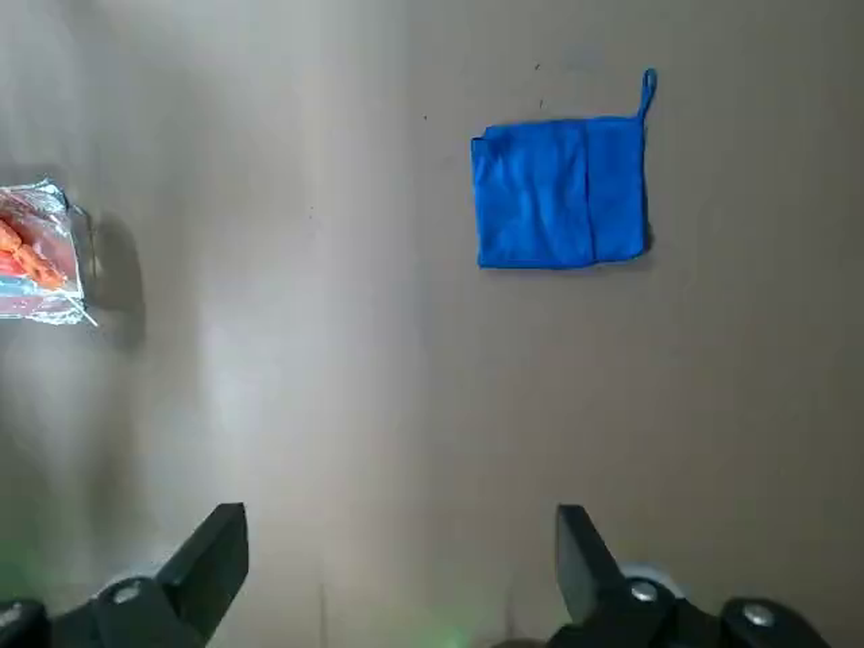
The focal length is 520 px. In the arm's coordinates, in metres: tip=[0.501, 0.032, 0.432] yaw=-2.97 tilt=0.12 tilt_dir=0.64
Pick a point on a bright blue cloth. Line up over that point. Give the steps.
Bright blue cloth: at (559, 185)
Where the gripper would land: (468, 310)
Gap right in the picture ≈ 0.094 m
Gap up in the picture ≈ 0.130 m
Picture right, in the arm's axes = (cos(yaw), sin(yaw)) = (cos(-2.97), sin(-2.97)) = (-0.985, -0.171)
Picture up, in the arm's axes = (-sin(yaw), cos(yaw)) = (0.171, -0.985)
Move = gap right · picture right + gap up · picture up = 0.094 · (-0.985, -0.171) + 0.130 · (0.171, -0.985) = (-0.070, -0.144) m
Target = tip + move = (0.501, 0.032) + (-0.070, -0.144) = (0.431, -0.112) m
Distance to move = √((-0.070)² + (-0.144)²) = 0.160 m
Lined up already (within 0.02 m)? 0.160 ≥ 0.02, so no
